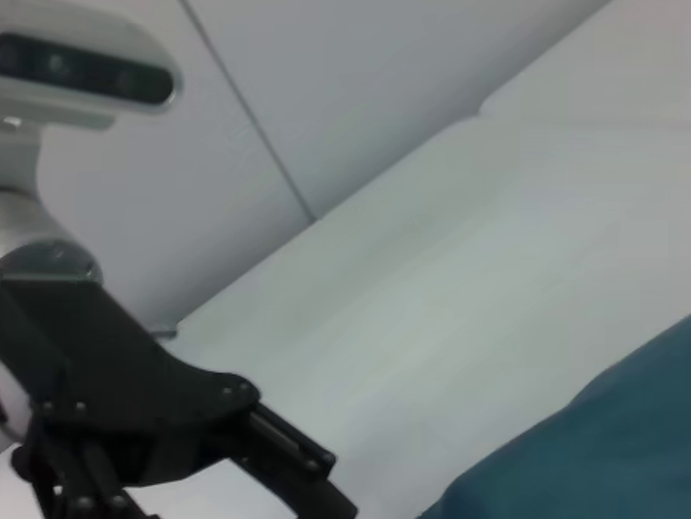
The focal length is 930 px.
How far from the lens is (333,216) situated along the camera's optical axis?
829 mm

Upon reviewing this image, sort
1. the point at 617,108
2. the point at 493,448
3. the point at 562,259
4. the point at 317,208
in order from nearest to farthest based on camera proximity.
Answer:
the point at 493,448
the point at 562,259
the point at 617,108
the point at 317,208

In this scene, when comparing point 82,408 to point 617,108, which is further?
point 617,108

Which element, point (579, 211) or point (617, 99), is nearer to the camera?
point (579, 211)

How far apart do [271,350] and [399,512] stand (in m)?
0.244

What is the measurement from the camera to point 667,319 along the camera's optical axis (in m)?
0.451

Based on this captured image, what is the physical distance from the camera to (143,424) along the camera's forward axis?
31.1cm

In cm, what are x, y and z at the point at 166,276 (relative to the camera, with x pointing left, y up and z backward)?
(15.8, -1.5, -82.5)

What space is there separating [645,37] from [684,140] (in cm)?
21.4

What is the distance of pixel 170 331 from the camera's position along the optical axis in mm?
787

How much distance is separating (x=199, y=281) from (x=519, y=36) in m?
0.385

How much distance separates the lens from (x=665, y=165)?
1.909 feet

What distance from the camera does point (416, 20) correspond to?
2.846 feet

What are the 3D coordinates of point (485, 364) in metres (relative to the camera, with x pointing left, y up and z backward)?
(-0.075, -0.056, -0.500)

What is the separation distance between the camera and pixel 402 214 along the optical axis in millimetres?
739

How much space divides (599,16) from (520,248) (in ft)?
1.275

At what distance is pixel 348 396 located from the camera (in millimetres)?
547

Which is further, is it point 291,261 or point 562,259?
point 291,261

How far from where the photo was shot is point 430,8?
87.1 cm

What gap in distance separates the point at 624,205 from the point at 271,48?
370 millimetres

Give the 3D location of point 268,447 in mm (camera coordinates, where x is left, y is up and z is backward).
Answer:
(28, -68, -334)

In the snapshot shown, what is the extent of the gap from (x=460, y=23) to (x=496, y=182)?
0.249 m

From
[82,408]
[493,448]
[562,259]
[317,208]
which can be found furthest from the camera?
[317,208]
